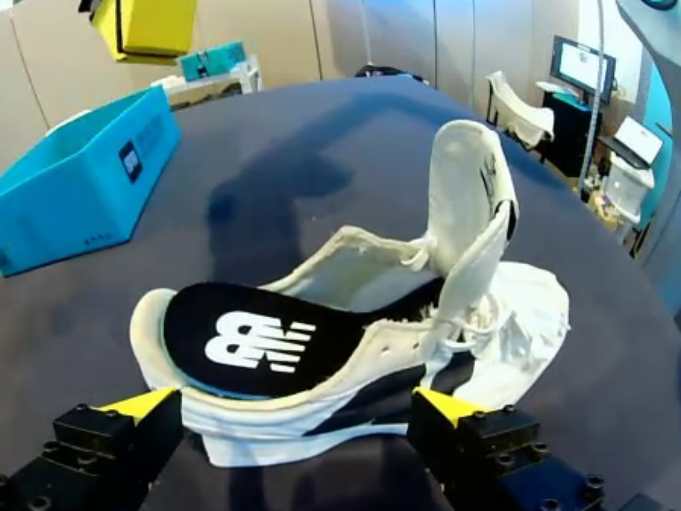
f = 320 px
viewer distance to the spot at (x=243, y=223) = 361 millimetres.
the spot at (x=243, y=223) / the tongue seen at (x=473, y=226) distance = 287 millimetres.
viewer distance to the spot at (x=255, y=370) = 135 millimetres.
